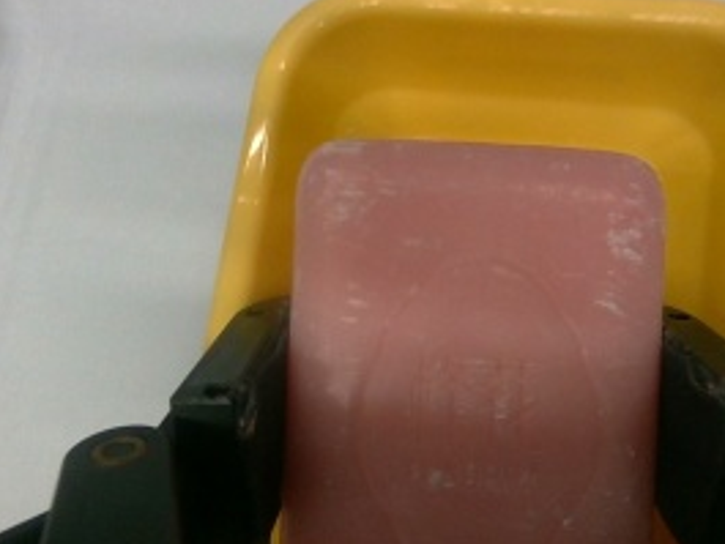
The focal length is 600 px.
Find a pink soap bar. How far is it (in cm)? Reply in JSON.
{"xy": [477, 293], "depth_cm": 7.2}
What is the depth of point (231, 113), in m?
0.14
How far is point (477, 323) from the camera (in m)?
0.07
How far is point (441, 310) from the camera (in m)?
0.07
